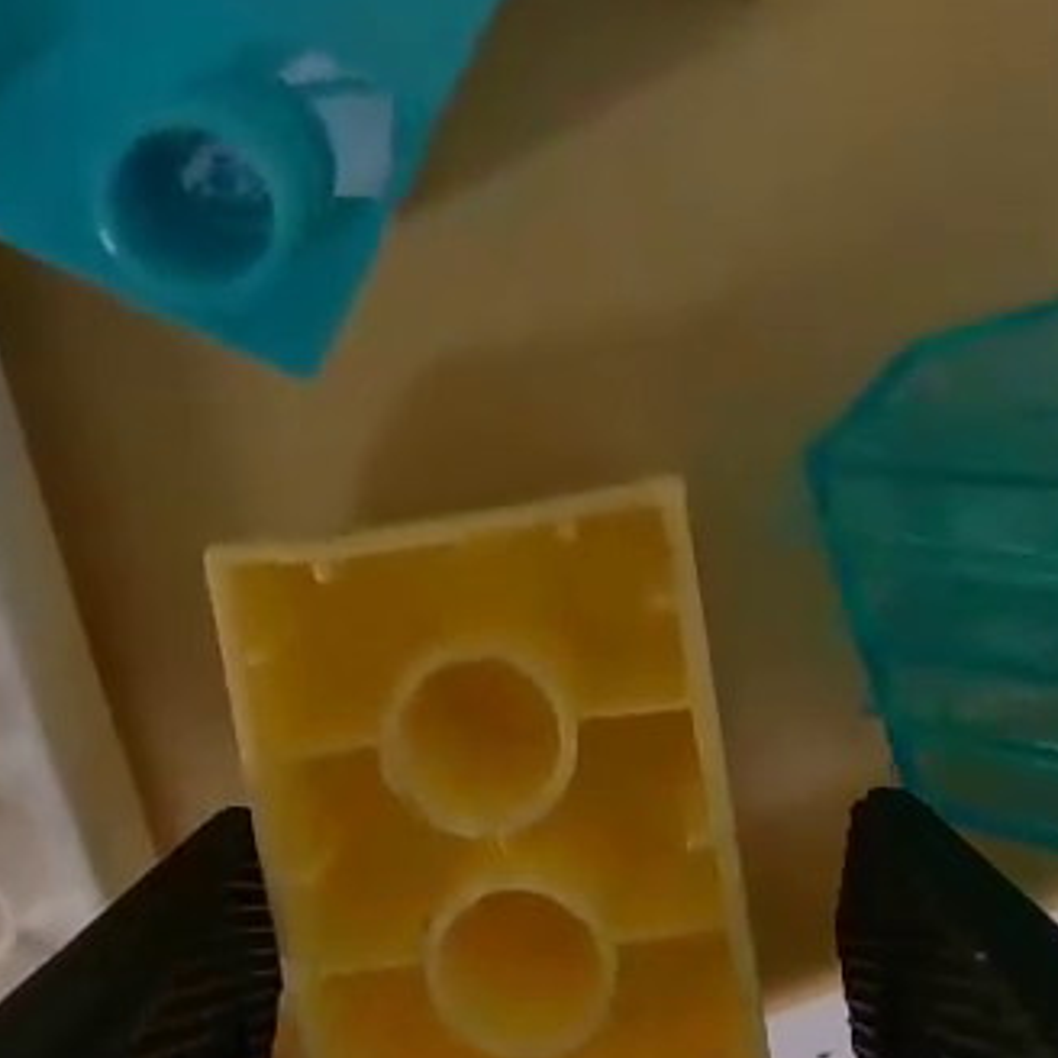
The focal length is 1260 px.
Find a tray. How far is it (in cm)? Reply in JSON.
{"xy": [791, 195], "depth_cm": 8.9}
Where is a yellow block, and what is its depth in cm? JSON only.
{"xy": [508, 840], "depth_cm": 8.1}
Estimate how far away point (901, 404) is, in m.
0.092
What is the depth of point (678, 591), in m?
0.080
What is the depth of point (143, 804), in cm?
10.9
